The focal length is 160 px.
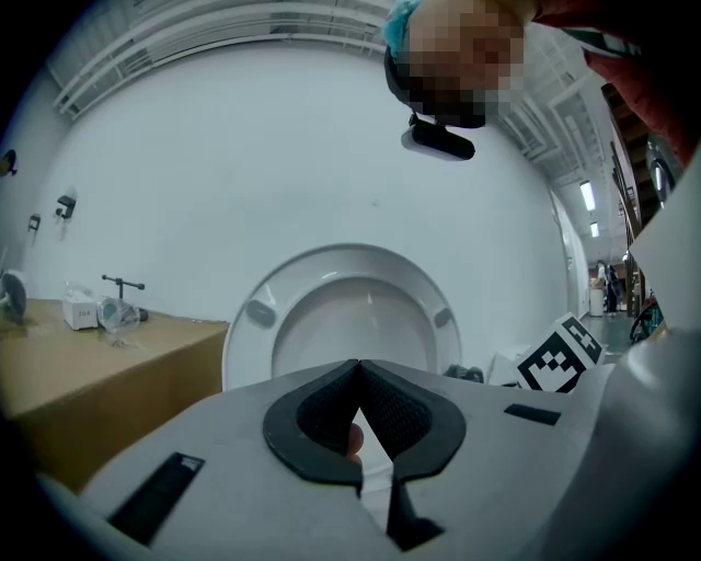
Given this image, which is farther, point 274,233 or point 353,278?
point 274,233

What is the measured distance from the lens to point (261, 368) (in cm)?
17.0

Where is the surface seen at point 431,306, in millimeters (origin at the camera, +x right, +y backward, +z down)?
(125, -249, 45)

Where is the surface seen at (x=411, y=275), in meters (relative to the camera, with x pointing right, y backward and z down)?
(0.092, -0.255, -0.005)

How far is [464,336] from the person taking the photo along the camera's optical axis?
54.1 centimetres

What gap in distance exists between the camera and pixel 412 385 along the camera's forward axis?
7.1 cm

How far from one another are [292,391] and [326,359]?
151 millimetres

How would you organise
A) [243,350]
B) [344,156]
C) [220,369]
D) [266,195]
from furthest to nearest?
[344,156], [266,195], [220,369], [243,350]

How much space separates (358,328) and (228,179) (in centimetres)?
55.7

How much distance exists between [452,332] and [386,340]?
12.2 cm

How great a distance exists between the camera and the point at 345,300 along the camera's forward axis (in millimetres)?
225

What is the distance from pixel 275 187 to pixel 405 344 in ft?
1.687

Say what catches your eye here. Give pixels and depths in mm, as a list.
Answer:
- raised toilet seat (348, 262): 231 mm

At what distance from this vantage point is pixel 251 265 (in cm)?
38.6

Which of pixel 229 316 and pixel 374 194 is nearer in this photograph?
pixel 229 316

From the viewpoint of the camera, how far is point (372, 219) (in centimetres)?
49.6

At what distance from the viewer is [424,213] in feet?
1.828

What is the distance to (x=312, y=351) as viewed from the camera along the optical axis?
0.664 ft
